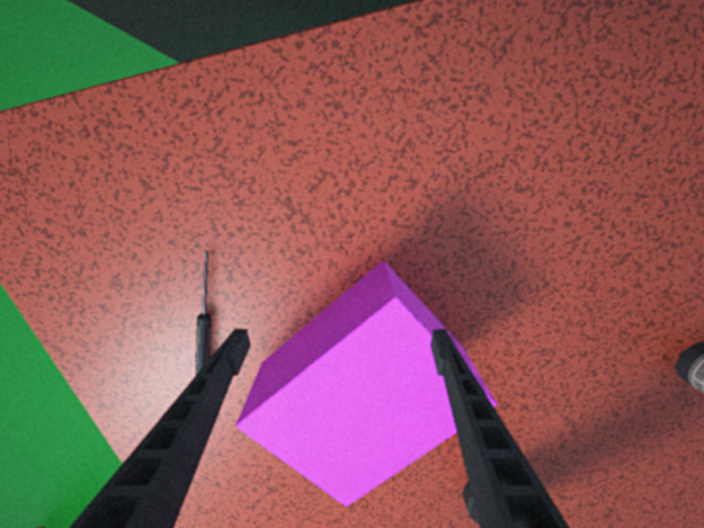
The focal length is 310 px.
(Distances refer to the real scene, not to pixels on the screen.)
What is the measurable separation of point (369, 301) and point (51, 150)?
28.9cm

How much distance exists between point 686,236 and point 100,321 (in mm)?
584

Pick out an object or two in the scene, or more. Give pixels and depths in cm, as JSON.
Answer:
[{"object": "box", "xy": [354, 389], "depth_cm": 24.8}, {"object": "screwdriver", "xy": [203, 325], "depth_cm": 30.9}]

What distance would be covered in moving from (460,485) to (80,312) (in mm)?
479

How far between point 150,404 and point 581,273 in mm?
477

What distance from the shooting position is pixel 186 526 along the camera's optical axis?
417 millimetres

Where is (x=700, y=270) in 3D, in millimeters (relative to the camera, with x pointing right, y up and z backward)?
(361, -7, -308)

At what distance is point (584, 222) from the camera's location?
11.46 inches

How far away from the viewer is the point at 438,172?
275 mm

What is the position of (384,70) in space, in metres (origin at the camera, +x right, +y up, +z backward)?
(0.028, 0.155, -0.250)

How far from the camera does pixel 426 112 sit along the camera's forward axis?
260mm

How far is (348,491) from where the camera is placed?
0.932ft

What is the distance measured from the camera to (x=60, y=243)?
0.29 meters

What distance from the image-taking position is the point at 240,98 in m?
0.26

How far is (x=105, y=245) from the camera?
0.29 meters
